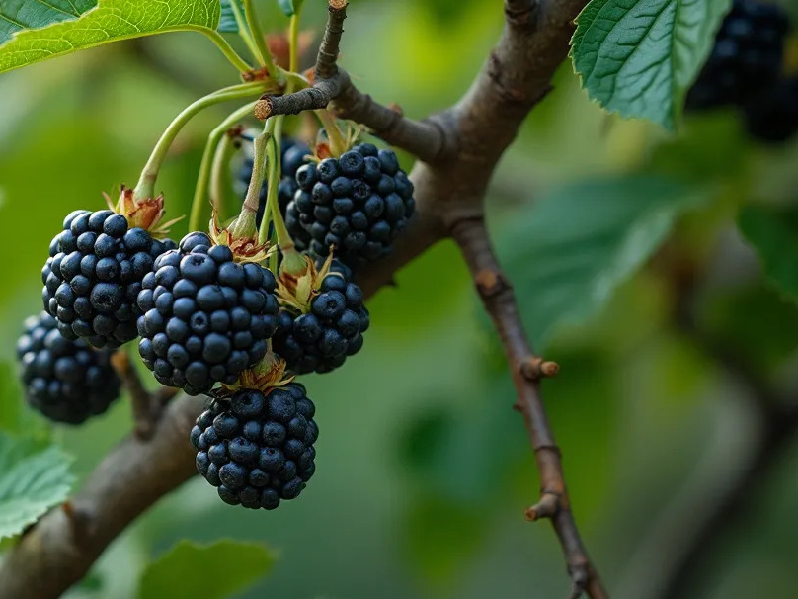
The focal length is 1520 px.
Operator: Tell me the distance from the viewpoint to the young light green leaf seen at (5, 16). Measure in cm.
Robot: 23.8 cm.
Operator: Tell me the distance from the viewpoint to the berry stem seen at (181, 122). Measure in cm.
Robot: 24.3 cm.
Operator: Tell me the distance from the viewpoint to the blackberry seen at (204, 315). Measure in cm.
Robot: 22.7 cm.
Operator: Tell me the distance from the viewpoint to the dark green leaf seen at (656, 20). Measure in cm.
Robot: 23.7 cm.
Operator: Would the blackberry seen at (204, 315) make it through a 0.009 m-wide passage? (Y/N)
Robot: N.
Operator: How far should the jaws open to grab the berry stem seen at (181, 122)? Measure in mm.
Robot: 2 mm.
